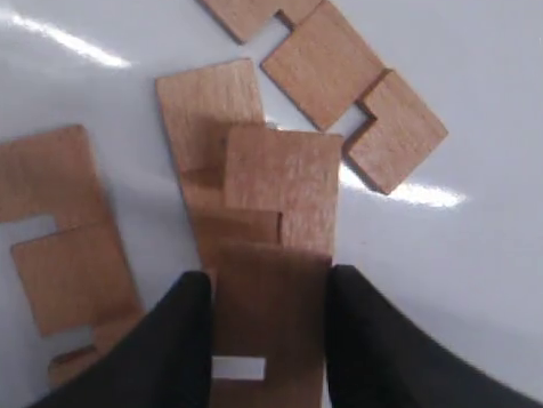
The estimated depth of the surface at (1, 174) from the camera is 5.2 inches.
Of the two, the surface at (18, 330) and the surface at (329, 302), the farther is the surface at (18, 330).
The distance from the surface at (329, 302) to the surface at (534, 389) is 4.3 inches.
The distance from the camera to the surface at (24, 33) comes out to 5.2 inches.
